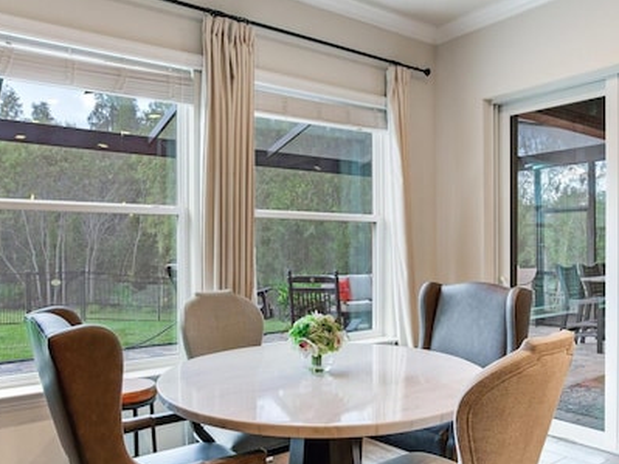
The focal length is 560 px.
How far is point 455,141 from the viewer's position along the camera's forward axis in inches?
165

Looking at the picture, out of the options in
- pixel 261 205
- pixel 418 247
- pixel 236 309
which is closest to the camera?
pixel 236 309

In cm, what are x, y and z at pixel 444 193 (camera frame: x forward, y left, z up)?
(426, -103, 29)

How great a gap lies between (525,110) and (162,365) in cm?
293

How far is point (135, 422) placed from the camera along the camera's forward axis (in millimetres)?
2033

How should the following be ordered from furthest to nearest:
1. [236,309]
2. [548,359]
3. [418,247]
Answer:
[418,247], [236,309], [548,359]

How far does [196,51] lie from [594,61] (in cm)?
232

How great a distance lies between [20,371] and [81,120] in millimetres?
1298

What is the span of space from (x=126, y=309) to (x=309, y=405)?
1.66m

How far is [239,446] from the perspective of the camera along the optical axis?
86.4 inches

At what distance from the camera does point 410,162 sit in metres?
4.16

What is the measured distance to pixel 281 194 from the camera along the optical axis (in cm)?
368

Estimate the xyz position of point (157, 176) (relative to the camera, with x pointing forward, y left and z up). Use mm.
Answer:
(3203, 846, 310)

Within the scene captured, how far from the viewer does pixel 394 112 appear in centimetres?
399

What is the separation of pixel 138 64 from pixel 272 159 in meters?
0.98

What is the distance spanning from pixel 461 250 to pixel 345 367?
2.05 m

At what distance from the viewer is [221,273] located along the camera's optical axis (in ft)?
10.3

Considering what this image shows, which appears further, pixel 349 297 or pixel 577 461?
pixel 349 297

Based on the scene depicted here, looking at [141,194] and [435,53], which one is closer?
[141,194]

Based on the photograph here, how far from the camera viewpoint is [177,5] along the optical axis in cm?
312

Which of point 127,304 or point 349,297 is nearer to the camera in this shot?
point 127,304

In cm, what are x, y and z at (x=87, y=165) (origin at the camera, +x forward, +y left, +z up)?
(300, 115, 34)

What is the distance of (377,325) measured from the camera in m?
4.15
